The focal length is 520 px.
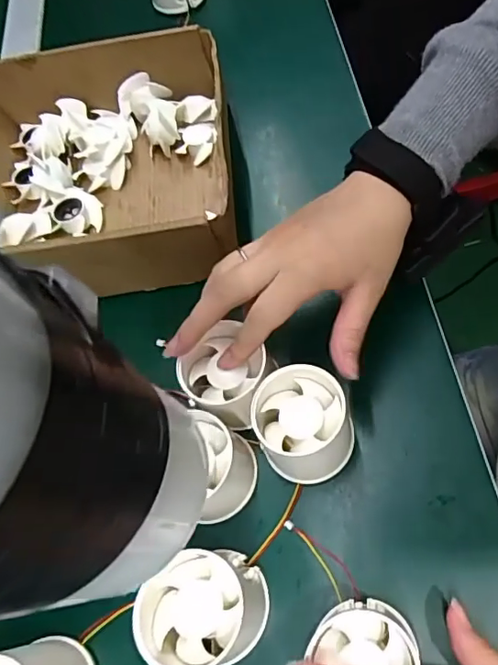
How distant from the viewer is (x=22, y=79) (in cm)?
45.2

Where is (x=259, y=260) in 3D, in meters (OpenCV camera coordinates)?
(0.008, -0.041, 0.290)

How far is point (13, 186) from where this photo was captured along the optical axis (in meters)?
0.456

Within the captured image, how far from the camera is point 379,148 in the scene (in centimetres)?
28.6

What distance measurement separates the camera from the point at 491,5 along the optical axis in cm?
30.0

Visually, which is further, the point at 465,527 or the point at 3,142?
the point at 3,142

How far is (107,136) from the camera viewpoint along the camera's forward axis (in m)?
0.438

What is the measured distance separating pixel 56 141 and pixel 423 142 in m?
0.302

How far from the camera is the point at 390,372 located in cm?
34.2

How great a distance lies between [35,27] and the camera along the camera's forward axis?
23.56 inches

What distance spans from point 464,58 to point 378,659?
0.329 meters

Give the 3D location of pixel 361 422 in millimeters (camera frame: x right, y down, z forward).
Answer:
(78, 59, 337)

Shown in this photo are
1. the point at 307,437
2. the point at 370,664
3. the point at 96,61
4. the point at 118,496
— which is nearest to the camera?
the point at 118,496

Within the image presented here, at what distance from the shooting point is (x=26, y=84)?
457 millimetres

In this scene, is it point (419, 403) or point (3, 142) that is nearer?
point (419, 403)

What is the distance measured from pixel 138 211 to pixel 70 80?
13.0 cm

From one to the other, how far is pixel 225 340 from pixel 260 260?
0.061m

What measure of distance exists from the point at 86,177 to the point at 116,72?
9.4 centimetres

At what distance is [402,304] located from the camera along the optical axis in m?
0.342

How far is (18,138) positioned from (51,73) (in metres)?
0.067

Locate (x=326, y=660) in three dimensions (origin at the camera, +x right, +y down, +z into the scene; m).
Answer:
(0.038, 0.151, 0.242)

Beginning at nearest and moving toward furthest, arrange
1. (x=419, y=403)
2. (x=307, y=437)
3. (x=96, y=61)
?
1. (x=307, y=437)
2. (x=419, y=403)
3. (x=96, y=61)

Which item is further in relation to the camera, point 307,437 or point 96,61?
point 96,61
